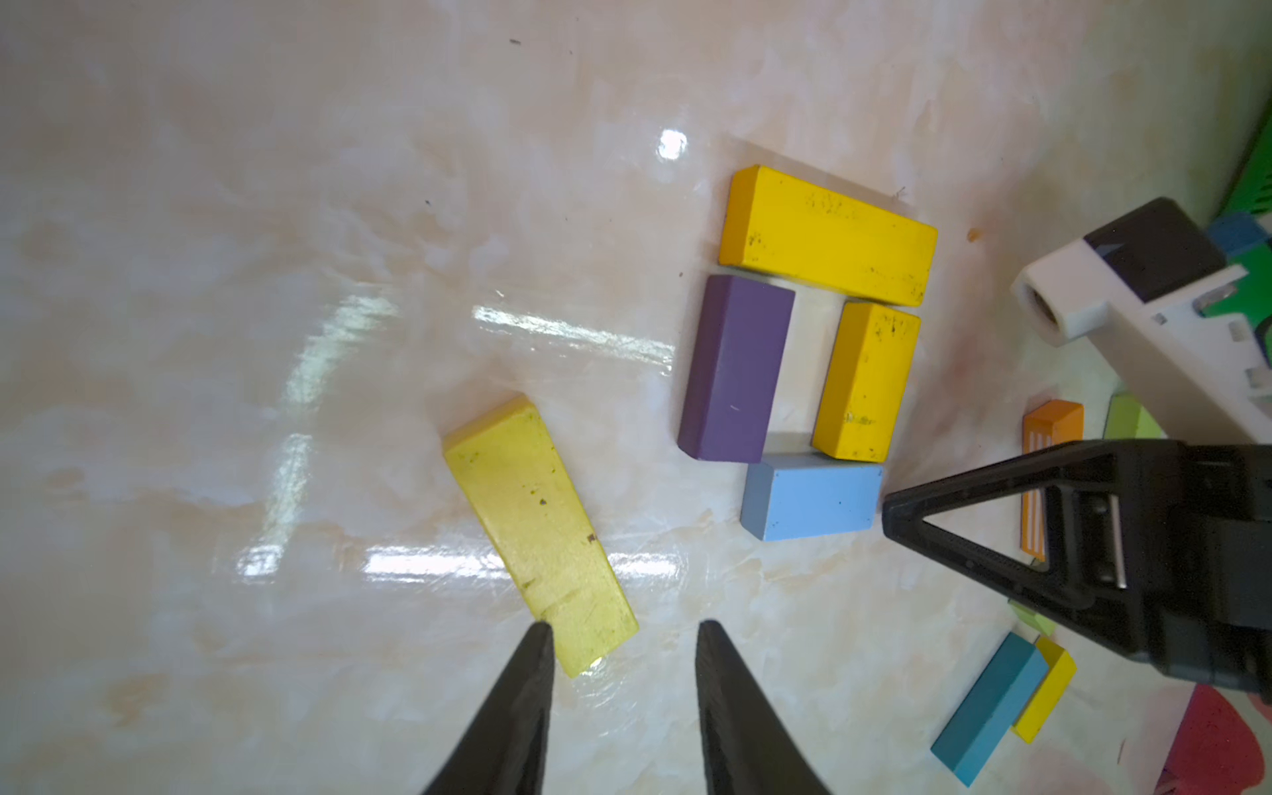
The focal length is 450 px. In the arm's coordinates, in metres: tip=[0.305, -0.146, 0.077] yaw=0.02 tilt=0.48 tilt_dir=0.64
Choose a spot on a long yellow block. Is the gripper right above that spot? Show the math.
Long yellow block: pixel (505, 465)
Going straight down, the gripper lands at: (567, 529)
Error right in the image ≈ -0.018 m
Error up in the image ≈ 0.022 m
Image right, in the arm's axes = (cos(yaw), sin(yaw)) = (cos(0.02), sin(0.02)) = (1.000, 0.020)
Image up, in the arm's axes = (-sin(yaw), cos(yaw)) = (-0.020, 1.000)
Move = error right × image right + error up × image up = -0.018 × (1.000, 0.020) + 0.022 × (-0.020, 1.000) = (-0.018, 0.022) m
New position = tip + move = (0.305, -0.146) + (-0.018, 0.022) = (0.287, -0.124) m
Length of the move = √((-0.018)² + 0.022²) = 0.028 m
Lined up (within 0.02 m)? 0.028 ≥ 0.02, so no
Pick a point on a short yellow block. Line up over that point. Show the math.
Short yellow block: pixel (876, 338)
Going straight down, the gripper lands at: (567, 529)
Error right in the image ≈ 0.126 m
Error up in the image ≈ 0.051 m
Image right, in the arm's axes = (cos(yaw), sin(yaw)) = (cos(0.02), sin(0.02)) = (1.000, 0.020)
Image up, in the arm's axes = (-sin(yaw), cos(yaw)) = (-0.020, 1.000)
Move = error right × image right + error up × image up = 0.126 × (1.000, 0.020) + 0.051 × (-0.020, 1.000) = (0.125, 0.054) m
New position = tip + move = (0.305, -0.146) + (0.125, 0.054) = (0.430, -0.092) m
Length of the move = √(0.125² + 0.054²) = 0.136 m
Lined up before moving (within 0.02 m)? 0.136 ≥ 0.02, so no
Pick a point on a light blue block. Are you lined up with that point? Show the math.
Light blue block: pixel (810, 495)
Going straight down, the gripper lands at: (567, 529)
Error right in the image ≈ 0.098 m
Error up in the image ≈ -0.005 m (measured in the arm's xy plane; from this camera angle, the point appears above the landing spot)
Image right, in the arm's axes = (cos(yaw), sin(yaw)) = (cos(0.02), sin(0.02)) = (1.000, 0.020)
Image up, in the arm's axes = (-sin(yaw), cos(yaw)) = (-0.020, 1.000)
Move = error right × image right + error up × image up = 0.098 × (1.000, 0.020) + (-0.005) × (-0.020, 1.000) = (0.098, -0.003) m
New position = tip + move = (0.305, -0.146) + (0.098, -0.003) = (0.403, -0.149) m
Length of the move = √(0.098² + (-0.003)²) = 0.098 m
Lined up (within 0.02 m)? 0.098 ≥ 0.02, so no
